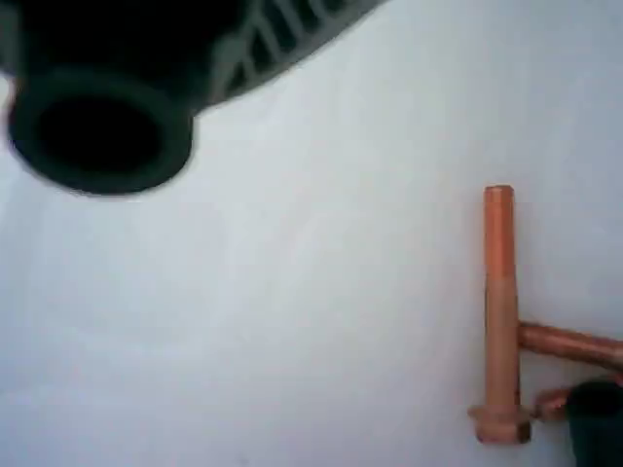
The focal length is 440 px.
Work out how far the spot at pixel (478,280) is from the camera's viewpoint. Answer in cm.
Answer:
Approximately 29.5 cm
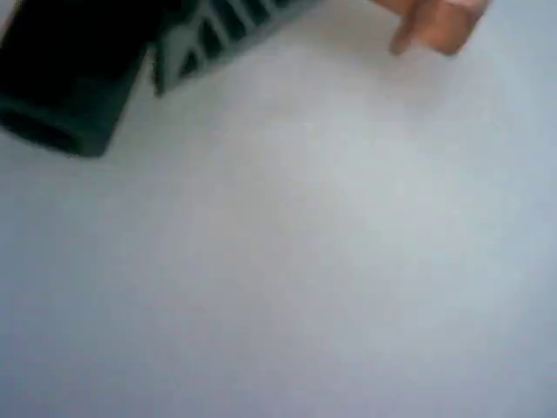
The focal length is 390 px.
Work out how far the spot at pixel (57,202) is from the camera's viewpoint. Answer in cm.
Answer:
Approximately 16.3 cm
